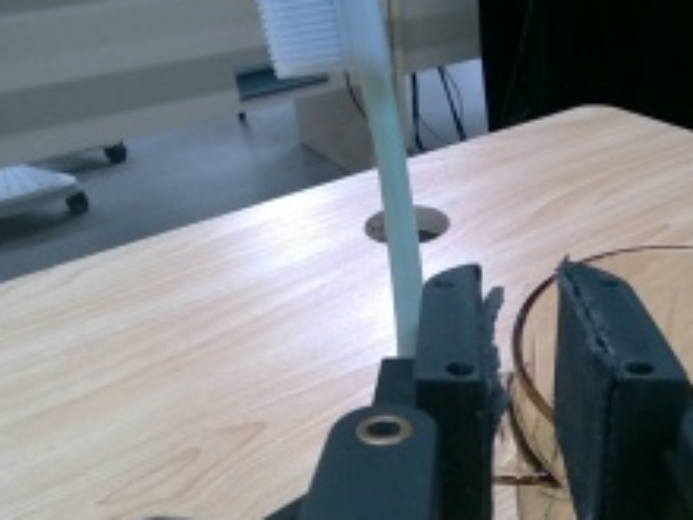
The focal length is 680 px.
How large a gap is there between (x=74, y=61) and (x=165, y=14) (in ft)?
0.604

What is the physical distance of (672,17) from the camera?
1.284 m

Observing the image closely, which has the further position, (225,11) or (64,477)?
(225,11)

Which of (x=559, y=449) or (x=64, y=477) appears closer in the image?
(x=559, y=449)

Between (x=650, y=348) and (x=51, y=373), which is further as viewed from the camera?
(x=51, y=373)

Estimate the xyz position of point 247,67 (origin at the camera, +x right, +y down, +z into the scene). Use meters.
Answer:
(-0.195, -0.394, 1.457)

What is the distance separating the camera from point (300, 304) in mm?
340

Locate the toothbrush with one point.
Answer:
[392, 143]

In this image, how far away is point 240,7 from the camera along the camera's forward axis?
1398mm

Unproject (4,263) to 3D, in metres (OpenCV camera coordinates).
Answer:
(-0.766, 0.010, 1.678)

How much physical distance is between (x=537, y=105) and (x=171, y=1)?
2.467ft

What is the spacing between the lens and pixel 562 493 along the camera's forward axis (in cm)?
10.0

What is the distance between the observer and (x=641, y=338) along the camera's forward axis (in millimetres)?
80

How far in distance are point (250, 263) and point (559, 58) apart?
3.925 ft

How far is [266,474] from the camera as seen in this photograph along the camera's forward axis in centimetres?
24.7

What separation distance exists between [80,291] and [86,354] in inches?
2.42

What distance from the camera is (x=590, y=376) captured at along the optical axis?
0.080 meters

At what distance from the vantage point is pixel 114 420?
0.283m
